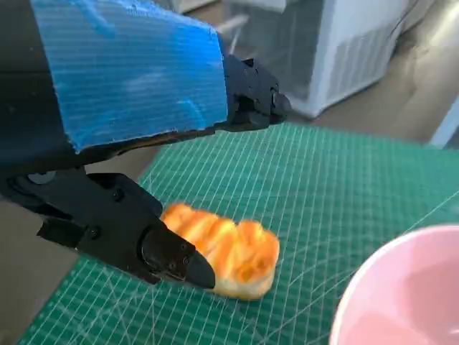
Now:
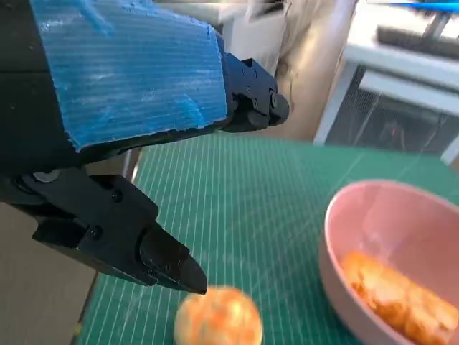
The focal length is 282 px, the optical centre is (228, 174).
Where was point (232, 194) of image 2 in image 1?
[260, 212]
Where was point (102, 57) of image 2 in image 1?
on the gripper
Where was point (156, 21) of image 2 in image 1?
on the gripper
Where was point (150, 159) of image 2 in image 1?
[177, 153]
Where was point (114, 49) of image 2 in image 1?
on the gripper
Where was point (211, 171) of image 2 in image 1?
[245, 176]
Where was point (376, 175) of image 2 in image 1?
out of view
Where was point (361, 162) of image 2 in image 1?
out of view
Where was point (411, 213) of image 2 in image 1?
out of view
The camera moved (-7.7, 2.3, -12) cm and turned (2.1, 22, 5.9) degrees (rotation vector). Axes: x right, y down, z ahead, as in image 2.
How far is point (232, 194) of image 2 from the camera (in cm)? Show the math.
Match in image 1: (260, 212)
Lens distortion: small
Corrected for the turn = (260, 212) rotated by (-2.1, -22, -5.9) degrees = (154, 226)
Disparity in x = 154 - 232 = -78 px
Pixels from centre = 154 - 228 = -74 px
Depth = (focal length * move right - pixels from centre * move ahead) / disparity = (282 * (-7.7) - (-74) * (-12)) / (-78) = (-2171.4 - 888) / (-78) = -3059.4 / (-78) = 39.2 cm
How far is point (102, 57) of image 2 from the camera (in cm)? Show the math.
Match in image 1: it moves with the camera, so can't triangulate
Estimated depth: about 5.6 cm
